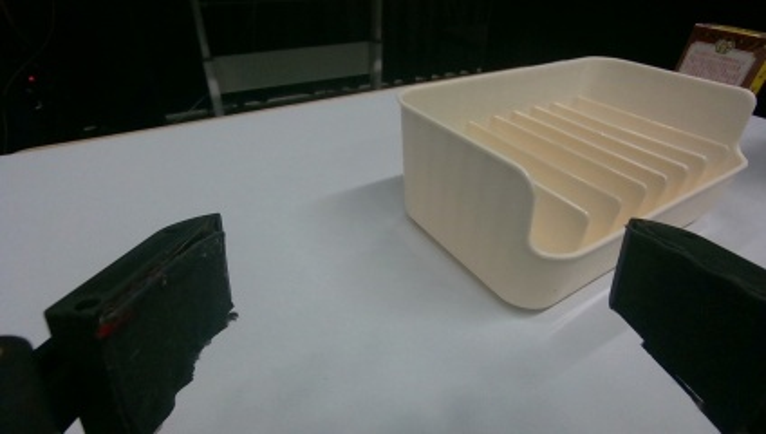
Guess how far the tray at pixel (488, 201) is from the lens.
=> Around 20.3 centimetres.
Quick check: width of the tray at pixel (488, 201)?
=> Something like 24.3 centimetres.
